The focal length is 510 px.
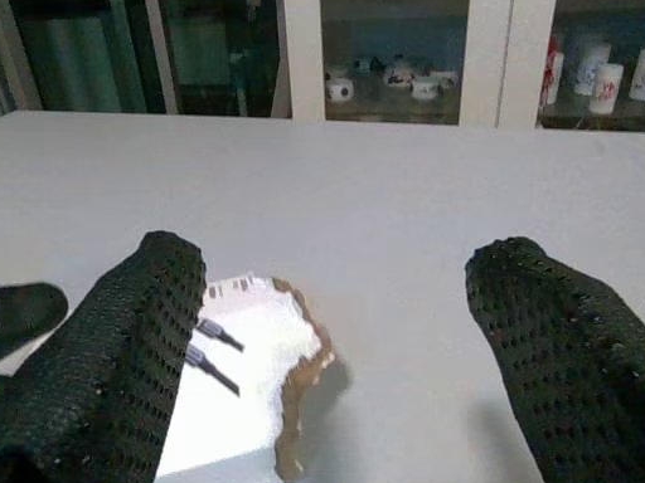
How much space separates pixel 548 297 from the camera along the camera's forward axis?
0.080 meters

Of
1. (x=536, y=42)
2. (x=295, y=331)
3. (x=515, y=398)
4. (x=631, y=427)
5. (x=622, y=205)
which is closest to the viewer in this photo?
(x=631, y=427)

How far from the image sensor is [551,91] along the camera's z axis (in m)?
0.858

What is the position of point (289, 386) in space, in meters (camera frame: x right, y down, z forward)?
(-0.012, 0.053, 0.189)

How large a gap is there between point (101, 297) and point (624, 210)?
12.85 inches

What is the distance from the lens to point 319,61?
0.878 metres

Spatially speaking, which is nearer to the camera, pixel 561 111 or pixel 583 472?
pixel 583 472

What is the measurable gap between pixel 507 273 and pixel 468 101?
2.732 ft

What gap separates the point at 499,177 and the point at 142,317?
13.39 inches

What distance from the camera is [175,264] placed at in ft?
0.297

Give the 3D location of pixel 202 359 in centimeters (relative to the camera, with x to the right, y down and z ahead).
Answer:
(-4.9, 4.7, 20.7)

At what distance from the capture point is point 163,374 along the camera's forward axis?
0.258 ft

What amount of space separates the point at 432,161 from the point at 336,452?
27.4 cm

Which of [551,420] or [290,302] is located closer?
[551,420]

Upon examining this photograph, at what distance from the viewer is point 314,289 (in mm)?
265

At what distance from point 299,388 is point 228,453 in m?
0.033

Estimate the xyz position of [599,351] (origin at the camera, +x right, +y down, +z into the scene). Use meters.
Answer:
(0.036, 0.014, 0.069)

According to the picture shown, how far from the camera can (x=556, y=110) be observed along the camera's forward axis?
0.853 m

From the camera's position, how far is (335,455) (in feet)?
0.594

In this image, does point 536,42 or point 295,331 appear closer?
point 295,331

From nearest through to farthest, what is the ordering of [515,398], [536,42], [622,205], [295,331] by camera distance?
[515,398], [295,331], [622,205], [536,42]

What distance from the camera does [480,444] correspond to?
18.2 centimetres

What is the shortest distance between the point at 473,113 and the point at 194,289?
2.789 ft
